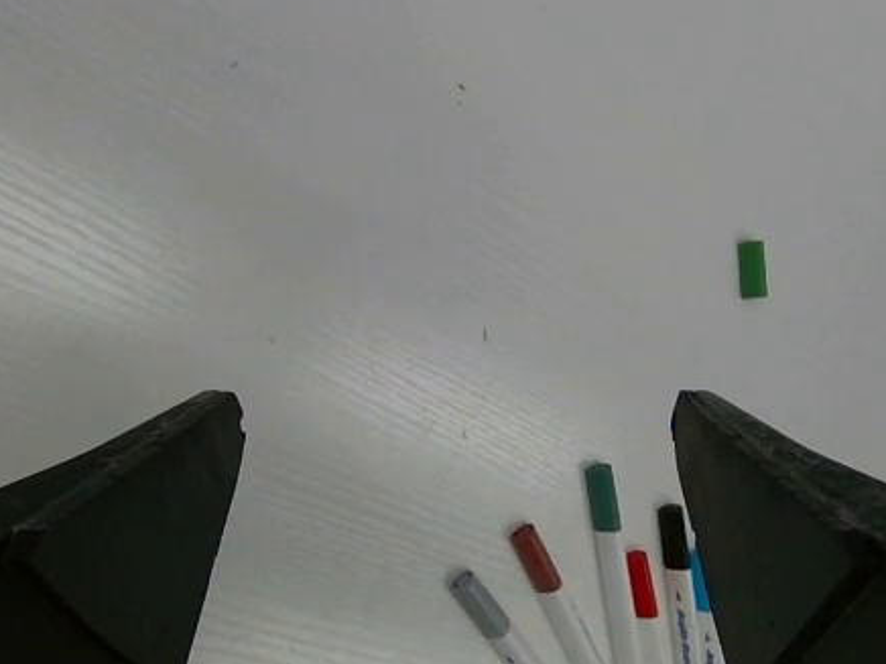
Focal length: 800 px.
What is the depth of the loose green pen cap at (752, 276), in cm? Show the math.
True size ≈ 3.1 cm
Opposite edges: (750, 238), (754, 298)
Apparent size = sqrt((754 - 750)^2 + (298 - 238)^2) = 60 px
Distance = focal length * true size / apparent size = 800 * 3.1 / 60 = 41.3 cm
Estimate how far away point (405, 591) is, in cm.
32.8
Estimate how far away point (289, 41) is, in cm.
30.8
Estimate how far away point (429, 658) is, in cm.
33.3
